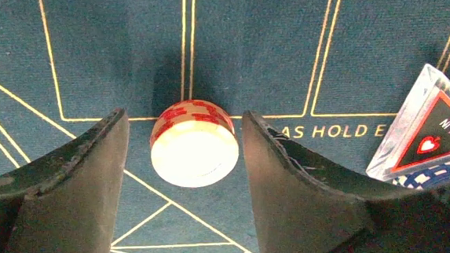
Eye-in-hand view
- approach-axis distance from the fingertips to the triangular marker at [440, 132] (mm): 6
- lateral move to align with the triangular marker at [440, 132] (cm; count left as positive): -13.4
